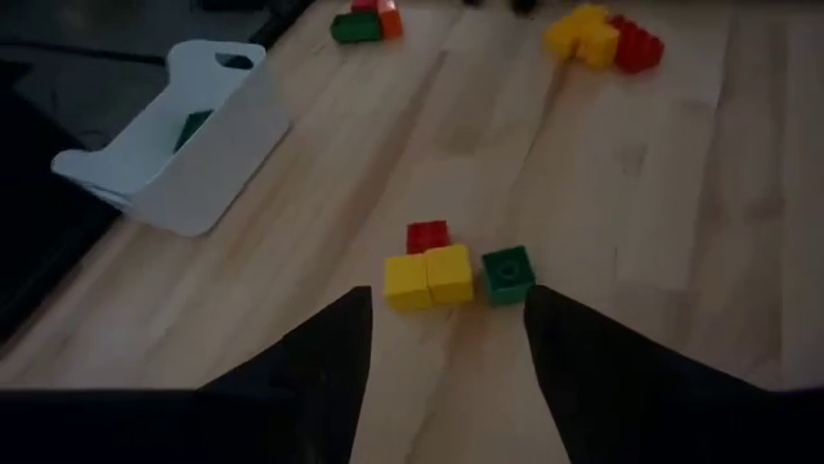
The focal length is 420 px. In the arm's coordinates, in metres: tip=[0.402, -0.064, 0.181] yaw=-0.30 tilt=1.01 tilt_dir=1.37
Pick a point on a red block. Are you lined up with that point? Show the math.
Red block: at (428, 233)
Spot straight below the gripper: (482, 447)
Gap right in the picture ≈ -0.026 m
Gap up in the picture ≈ 0.146 m
Picture right, in the arm's axes = (cos(yaw), sin(yaw)) = (cos(-0.30), sin(-0.30)) = (0.955, -0.296)
Picture up, in the arm's axes = (-sin(yaw), cos(yaw)) = (0.296, 0.955)
Move = gap right · picture right + gap up · picture up = -0.026 · (0.955, -0.296) + 0.146 · (0.296, 0.955) = (0.018, 0.147) m
Goal = tip + move = (0.402, -0.064) + (0.018, 0.147) = (0.420, 0.083) m
Length of the move = √(0.018² + 0.147²) = 0.148 m
Lined up (within 0.02 m)? 0.148 ≥ 0.02, so no
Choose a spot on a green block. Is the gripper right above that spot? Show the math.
Green block: at (507, 270)
Spot straight below the gripper: (482, 447)
Gap right in the picture ≈ 0.030 m
Gap up in the picture ≈ 0.108 m
Picture right, in the arm's axes = (cos(yaw), sin(yaw)) = (cos(-0.30), sin(-0.30)) = (0.955, -0.296)
Picture up, in the arm's axes = (-sin(yaw), cos(yaw)) = (0.296, 0.955)
Move = gap right · picture right + gap up · picture up = 0.030 · (0.955, -0.296) + 0.108 · (0.296, 0.955) = (0.061, 0.094) m
Goal = tip + move = (0.402, -0.064) + (0.061, 0.094) = (0.463, 0.030) m
Length of the move = √(0.061² + 0.094²) = 0.112 m
Lined up (within 0.02 m)? 0.112 ≥ 0.02, so no
